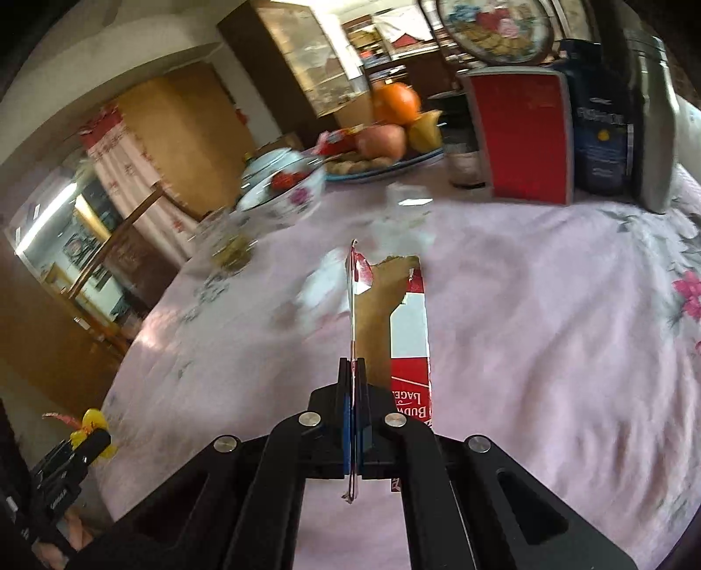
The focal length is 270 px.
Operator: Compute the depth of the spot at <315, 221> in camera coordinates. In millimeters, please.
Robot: 373 mm.
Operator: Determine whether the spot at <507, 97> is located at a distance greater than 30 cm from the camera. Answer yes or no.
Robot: No.
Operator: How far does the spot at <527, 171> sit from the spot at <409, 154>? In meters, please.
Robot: 0.223 m.
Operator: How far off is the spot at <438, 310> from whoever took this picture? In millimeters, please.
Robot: 197 mm.
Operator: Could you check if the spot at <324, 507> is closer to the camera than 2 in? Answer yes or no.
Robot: No.
